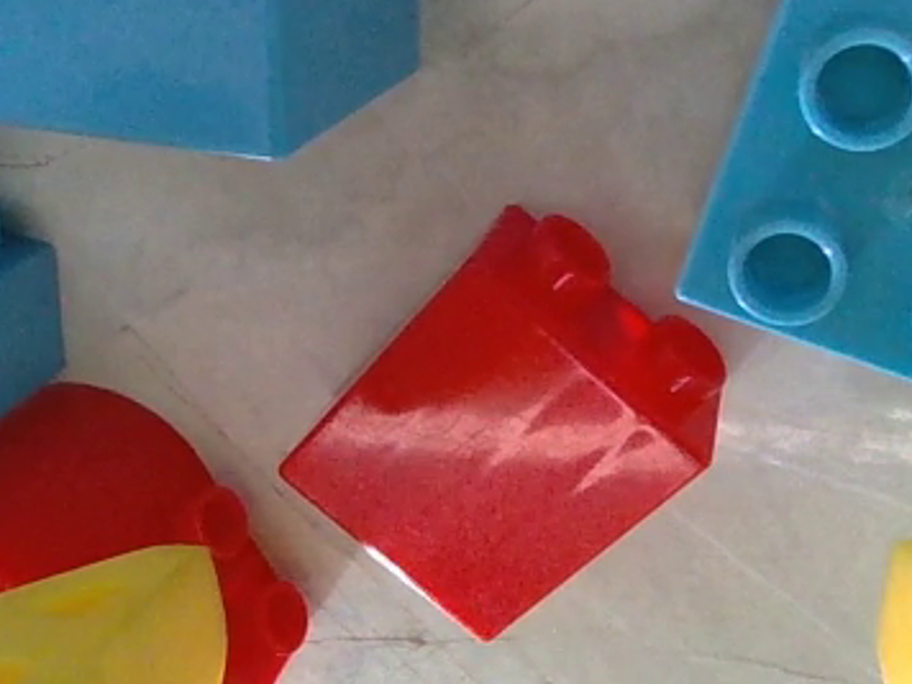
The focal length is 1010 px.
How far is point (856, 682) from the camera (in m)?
0.123
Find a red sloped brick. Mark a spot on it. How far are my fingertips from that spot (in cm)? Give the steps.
Where the fingertips would meet: pixel (547, 595), depth ~ 9.3 cm
Red sloped brick: pixel (505, 431), depth ~ 10.3 cm
Ahead = object depth - fingertip depth = 10.3 - 9.3 = 1.0 cm
Right of the fingertips ~ -0.4 cm
Down from the fingertips ~ -1.3 cm
Distance = sqrt(ahead**2 + right**2 + down**2) = sqrt(1.0**2 + (-0.4)**2 + (-1.3)**2) = 1.7 cm
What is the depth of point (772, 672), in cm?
12.6
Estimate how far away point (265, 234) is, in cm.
12.0
